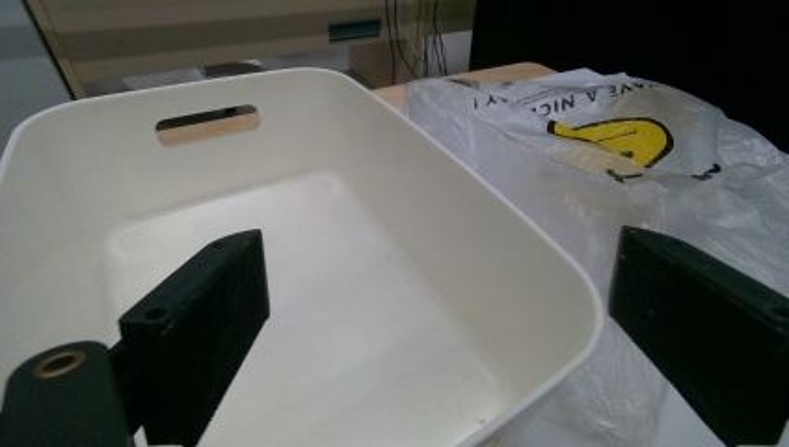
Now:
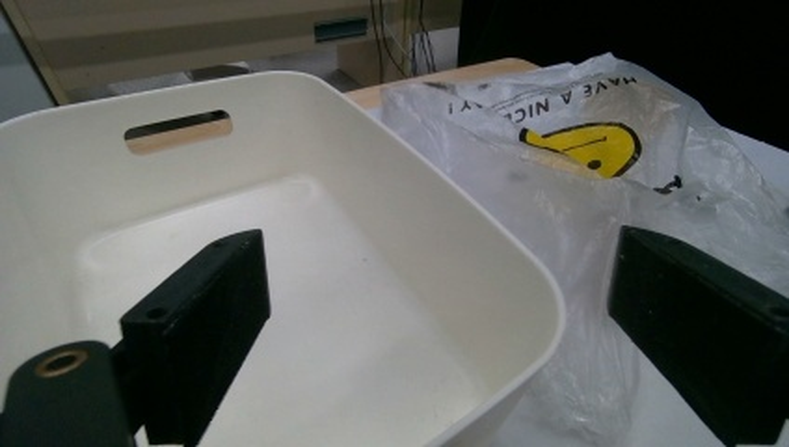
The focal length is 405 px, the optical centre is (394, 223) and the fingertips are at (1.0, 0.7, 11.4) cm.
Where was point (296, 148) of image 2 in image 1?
[320, 144]
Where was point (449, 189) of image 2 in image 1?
[477, 184]
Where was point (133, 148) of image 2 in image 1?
[162, 139]
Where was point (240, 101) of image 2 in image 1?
[269, 96]
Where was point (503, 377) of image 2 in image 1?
[533, 378]
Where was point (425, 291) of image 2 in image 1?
[448, 289]
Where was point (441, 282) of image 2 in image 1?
[467, 280]
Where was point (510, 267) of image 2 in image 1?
[543, 266]
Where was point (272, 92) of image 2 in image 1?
[300, 87]
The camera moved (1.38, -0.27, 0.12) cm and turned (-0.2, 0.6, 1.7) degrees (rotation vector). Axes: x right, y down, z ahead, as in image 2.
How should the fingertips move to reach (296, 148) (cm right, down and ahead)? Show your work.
Match in image 1: (320, 144)
Lens distortion: small
Corrected for the turn = (320, 144) rotated by (0.2, -0.6, -1.7) degrees = (313, 145)
Disparity in x = 313 − 296 = 17 px
Pixels from centre = 313 − 394 = -81 px
Depth = (focal length × move right − pixels from centre × move ahead) ÷ disparity = (405 × 1.38 − (-81) × 0.12) ÷ 17 = (558.9 − (-9.72)) ÷ 17 = 568.62 ÷ 17 = 33.4 cm
Right of the camera = (x − centre x) × depth ÷ focal length = (296 − 394) × 33.4 ÷ 405 = -8.1 cm
Down from the camera = (y − centre y) × depth ÷ focal length = (148 − 223) × 33.4 ÷ 405 = -6.2 cm
Offset = (right, down, depth) − fingertips = (-8.1, -6.2, 33.4) − (1.0, 0.7, 11.4) = (-9.1, -6.9, 22.0) cm
If I closed now, would that point be between the fingertips? no
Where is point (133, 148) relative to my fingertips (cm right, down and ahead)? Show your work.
Match in image 1: (162, 139)
Lens distortion: small
Corrected for the turn = (162, 139) rotated by (0.2, -0.6, -1.7) degrees = (154, 144)
Disparity in x = 154 − 133 = 21 px
Pixels from centre = 154 − 394 = -240 px
Depth = (focal length × move right − pixels from centre × move ahead) ÷ disparity = (405 × 1.38 − (-240) × 0.12) ÷ 21 = (558.9 − (-28.8)) ÷ 21 = 587.7 ÷ 21 = 28.0 cm
Right of the camera ≈ -18.3 cm
Down from the camera ≈ -5.3 cm
Offset = (right, down, depth) − fingertips = (-18.3, -5.3, 28.0) − (1.0, 0.7, 11.4) = (-19.3, -6.0, 16.6) cm
If I closed now, would that point be between the fingertips? no
